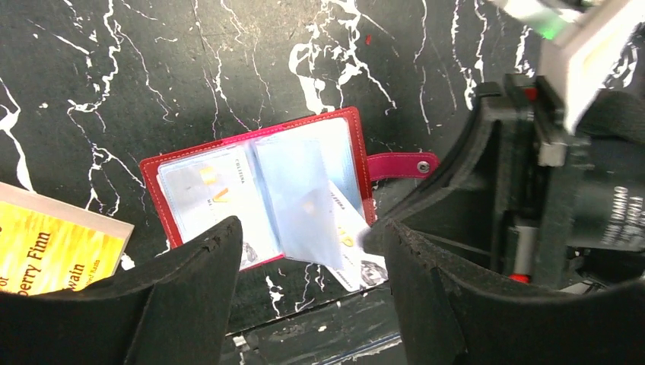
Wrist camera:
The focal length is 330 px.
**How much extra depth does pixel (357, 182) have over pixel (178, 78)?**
about 0.049 m

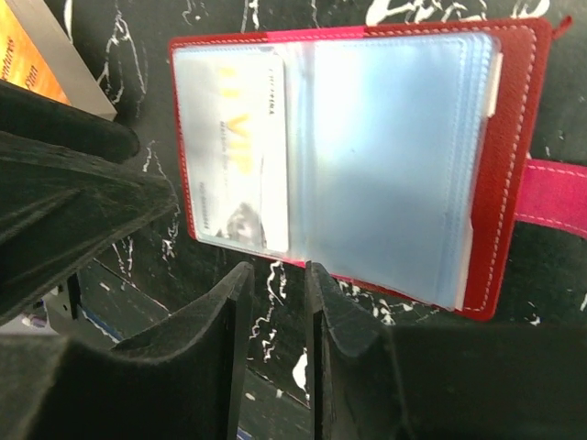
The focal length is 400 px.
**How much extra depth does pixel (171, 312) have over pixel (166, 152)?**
about 0.052 m

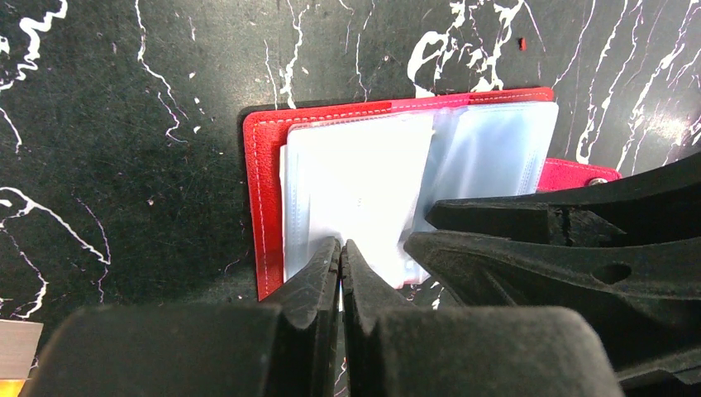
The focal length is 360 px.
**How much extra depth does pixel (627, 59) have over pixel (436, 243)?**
about 0.059 m

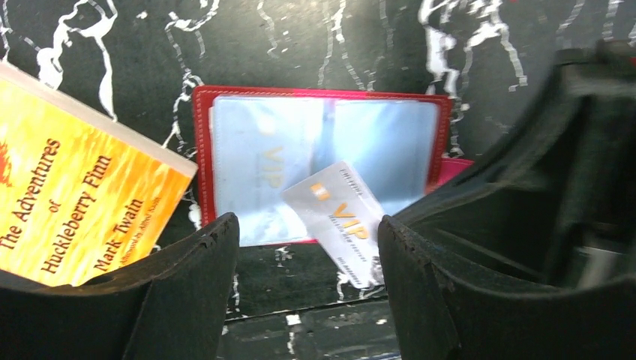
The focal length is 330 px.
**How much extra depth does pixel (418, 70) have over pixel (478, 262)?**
about 0.051 m

